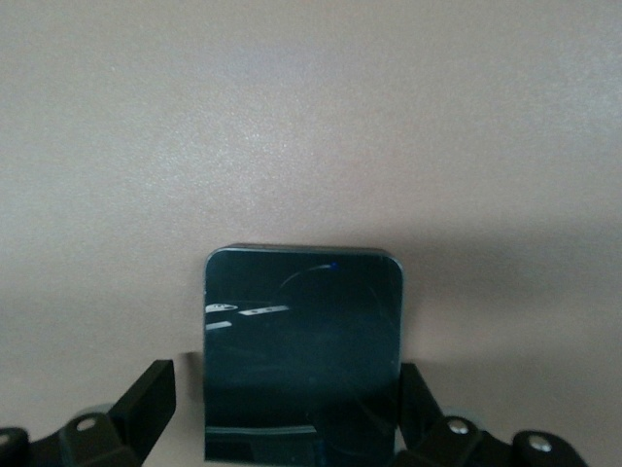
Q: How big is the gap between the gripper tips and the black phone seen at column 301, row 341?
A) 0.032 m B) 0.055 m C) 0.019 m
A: A)
